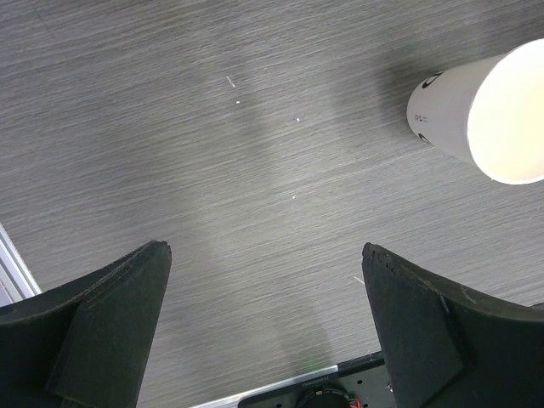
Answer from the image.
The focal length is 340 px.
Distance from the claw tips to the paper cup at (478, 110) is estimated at 0.160 m.
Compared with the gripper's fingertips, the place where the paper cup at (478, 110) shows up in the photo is higher.
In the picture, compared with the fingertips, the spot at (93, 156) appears higher.
